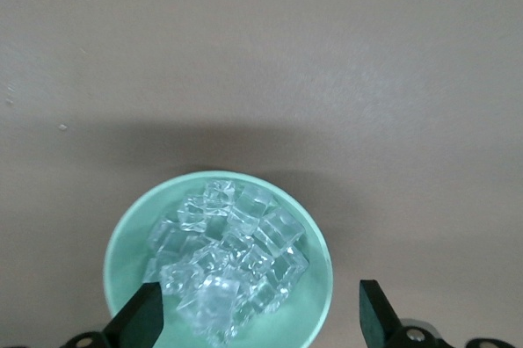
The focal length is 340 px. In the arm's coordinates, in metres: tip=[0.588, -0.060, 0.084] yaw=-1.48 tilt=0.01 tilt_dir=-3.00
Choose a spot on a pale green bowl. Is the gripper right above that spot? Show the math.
Pale green bowl: pixel (266, 345)
Going straight down, the gripper lands at: (265, 247)
Error right in the picture ≈ -0.001 m
Error up in the picture ≈ -0.063 m
Picture right, in the arm's axes = (cos(yaw), sin(yaw)) = (cos(-1.48), sin(-1.48)) = (0.091, -0.996)
Picture up, in the arm's axes = (-sin(yaw), cos(yaw)) = (0.996, 0.091)
Move = error right × picture right + error up × picture up = -0.001 × (0.091, -0.996) + (-0.063) × (0.996, 0.091) = (-0.063, -0.005) m
New position = tip + move = (0.588, -0.060) + (-0.063, -0.005) = (0.525, -0.065) m
Distance to move = √((-0.063)² + (-0.005)²) = 0.063 m
Lined up (within 0.02 m)? 0.063 ≥ 0.02, so no
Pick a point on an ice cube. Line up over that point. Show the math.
Ice cube: pixel (247, 212)
Going straight down, the gripper lands at: (265, 247)
Error right in the picture ≈ -0.012 m
Error up in the picture ≈ 0.023 m
Picture right, in the arm's axes = (cos(yaw), sin(yaw)) = (cos(-1.48), sin(-1.48)) = (0.091, -0.996)
Picture up, in the arm's axes = (-sin(yaw), cos(yaw)) = (0.996, 0.091)
Move = error right × picture right + error up × picture up = -0.012 × (0.091, -0.996) + 0.023 × (0.996, 0.091) = (0.022, 0.014) m
New position = tip + move = (0.588, -0.060) + (0.022, 0.014) = (0.610, -0.046) m
Distance to move = √(0.022² + 0.014²) = 0.026 m
Lined up to begin with (within 0.02 m)? 0.026 ≥ 0.02, so no
